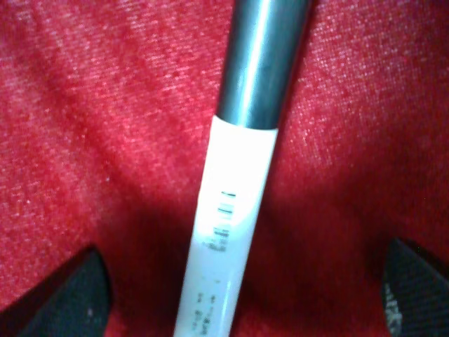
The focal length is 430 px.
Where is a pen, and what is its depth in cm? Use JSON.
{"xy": [267, 27], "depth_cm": 8.0}
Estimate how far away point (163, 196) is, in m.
0.11
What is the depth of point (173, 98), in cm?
9.9
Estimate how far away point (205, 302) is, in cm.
10.3
